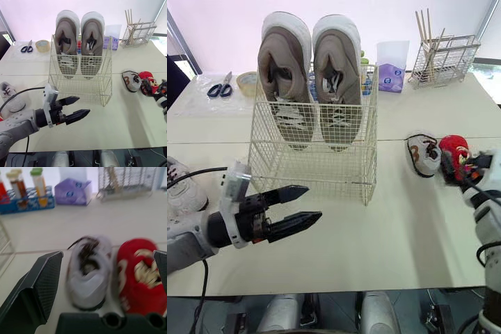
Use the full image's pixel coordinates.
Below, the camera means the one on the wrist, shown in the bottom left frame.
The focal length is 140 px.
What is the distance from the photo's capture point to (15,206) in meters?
0.47

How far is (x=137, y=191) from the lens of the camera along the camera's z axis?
52.4 centimetres

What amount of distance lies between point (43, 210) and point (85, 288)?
38.6 cm

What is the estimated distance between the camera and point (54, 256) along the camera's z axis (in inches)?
3.50

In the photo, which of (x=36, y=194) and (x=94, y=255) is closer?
(x=94, y=255)

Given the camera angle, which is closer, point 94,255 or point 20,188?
point 94,255

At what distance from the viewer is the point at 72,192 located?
468 mm

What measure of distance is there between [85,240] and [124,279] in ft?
0.27

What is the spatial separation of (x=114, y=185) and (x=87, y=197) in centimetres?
11.0

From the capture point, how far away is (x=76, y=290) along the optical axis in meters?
0.16

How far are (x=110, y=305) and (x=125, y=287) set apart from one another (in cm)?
4.4

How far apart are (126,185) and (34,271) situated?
0.53 metres

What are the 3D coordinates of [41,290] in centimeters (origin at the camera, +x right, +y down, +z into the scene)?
(-2.1, 2.0, 6.8)

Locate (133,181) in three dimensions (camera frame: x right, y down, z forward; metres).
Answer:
(0.184, -0.258, 0.490)

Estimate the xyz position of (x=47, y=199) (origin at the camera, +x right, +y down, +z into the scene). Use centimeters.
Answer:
(-12.2, -17.6, 47.1)

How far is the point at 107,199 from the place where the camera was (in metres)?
0.51

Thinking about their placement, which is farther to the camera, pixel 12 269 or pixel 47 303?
pixel 12 269

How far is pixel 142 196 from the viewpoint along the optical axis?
0.54 meters

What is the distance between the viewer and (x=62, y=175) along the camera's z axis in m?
0.47

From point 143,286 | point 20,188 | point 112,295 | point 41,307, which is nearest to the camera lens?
point 41,307

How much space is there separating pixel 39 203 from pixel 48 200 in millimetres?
32

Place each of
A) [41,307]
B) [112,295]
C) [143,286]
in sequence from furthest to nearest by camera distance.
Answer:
[112,295] → [143,286] → [41,307]

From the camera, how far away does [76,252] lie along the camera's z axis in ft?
0.62
